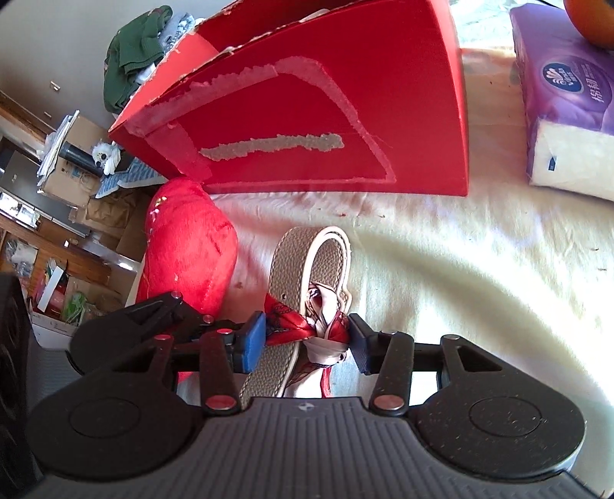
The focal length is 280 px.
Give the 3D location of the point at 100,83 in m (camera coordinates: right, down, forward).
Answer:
(-0.941, -0.756, 0.879)

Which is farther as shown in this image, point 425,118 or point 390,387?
point 425,118

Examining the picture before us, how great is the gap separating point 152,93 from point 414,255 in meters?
0.30

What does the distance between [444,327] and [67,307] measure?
220.7 cm

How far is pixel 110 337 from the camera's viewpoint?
0.15 m

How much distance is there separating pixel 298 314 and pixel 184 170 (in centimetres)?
19.4

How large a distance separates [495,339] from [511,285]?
0.03 metres

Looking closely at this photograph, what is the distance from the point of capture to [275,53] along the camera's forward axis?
101 millimetres

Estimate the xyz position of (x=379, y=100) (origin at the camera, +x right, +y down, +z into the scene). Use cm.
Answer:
(3.2, -6.6, 11.2)

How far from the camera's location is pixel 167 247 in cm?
17.4

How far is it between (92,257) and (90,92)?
1.70m

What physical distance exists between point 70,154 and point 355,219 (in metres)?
1.02

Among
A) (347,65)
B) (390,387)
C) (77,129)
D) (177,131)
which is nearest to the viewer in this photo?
(390,387)

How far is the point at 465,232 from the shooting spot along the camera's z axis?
0.481 ft

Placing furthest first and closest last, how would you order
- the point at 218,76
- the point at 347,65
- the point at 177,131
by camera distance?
the point at 177,131
the point at 218,76
the point at 347,65

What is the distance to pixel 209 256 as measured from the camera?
180mm

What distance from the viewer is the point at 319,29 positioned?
0.276ft

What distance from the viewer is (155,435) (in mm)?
42

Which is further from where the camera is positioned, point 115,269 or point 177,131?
point 115,269

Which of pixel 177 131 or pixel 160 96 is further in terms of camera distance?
pixel 177 131

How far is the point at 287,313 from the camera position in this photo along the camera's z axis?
0.388 ft

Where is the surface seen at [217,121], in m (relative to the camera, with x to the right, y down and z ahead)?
(-0.056, -0.079, 0.159)

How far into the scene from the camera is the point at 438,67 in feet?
0.28
